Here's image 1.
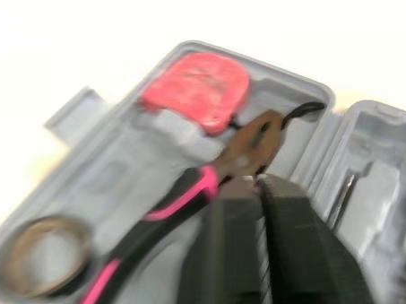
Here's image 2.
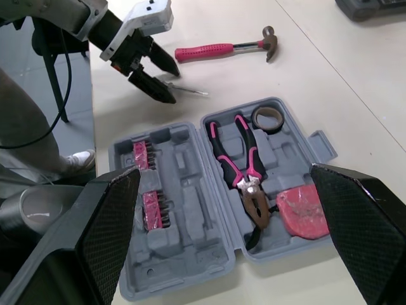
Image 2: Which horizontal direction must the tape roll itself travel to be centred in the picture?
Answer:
left
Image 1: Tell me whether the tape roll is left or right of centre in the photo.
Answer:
left
